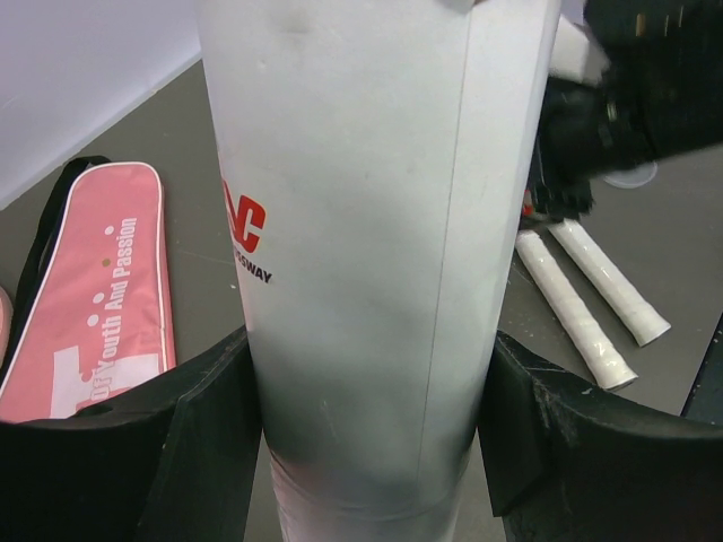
Which has the larger distance to the camera, the surface at (263,89) or the surface at (643,137)?
Options: the surface at (263,89) | the surface at (643,137)
the surface at (643,137)
How far is the surface at (643,137) away from the surface at (290,57)?
Options: 0.455 m | 0.252 m
0.252 m
What's the distance to the surface at (696,189) from the camera position?
Options: 0.707 m | 0.475 m | 0.320 m
0.475 m
